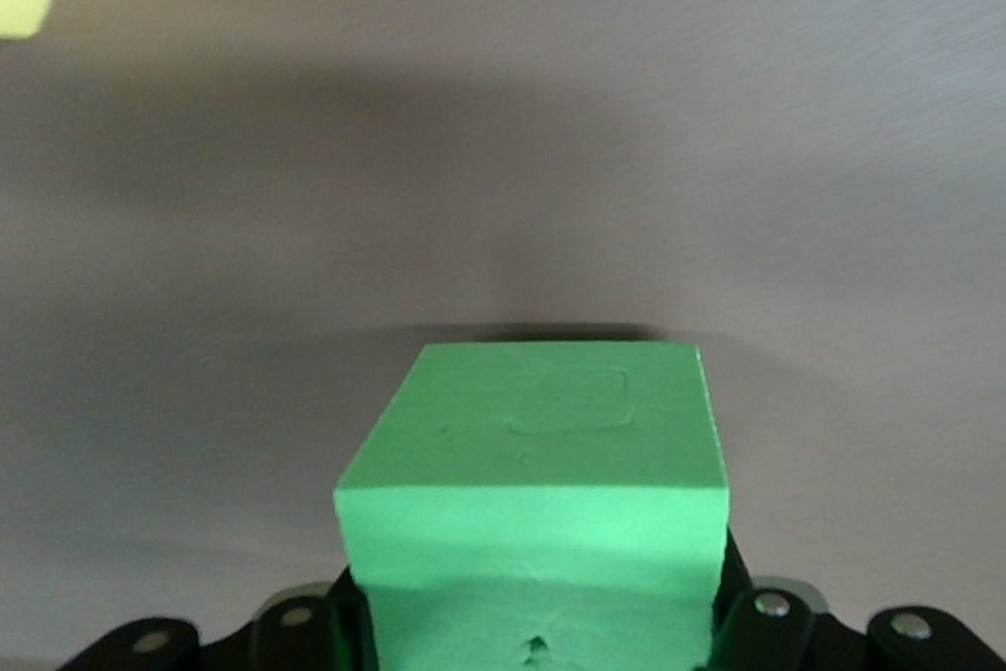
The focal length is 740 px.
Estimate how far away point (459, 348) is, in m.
0.163
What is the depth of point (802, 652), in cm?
10.2
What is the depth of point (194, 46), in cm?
16.9
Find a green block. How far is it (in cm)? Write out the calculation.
Pixel: (532, 505)
Edges: (343, 531), (725, 531)
Size in pixels = 725 - 343 = 382 px
Actual size ≈ 5.9 cm
Distance from the camera = focal length × actual size / size in pixels = 740 × 5.9 / 382 = 11.4 cm
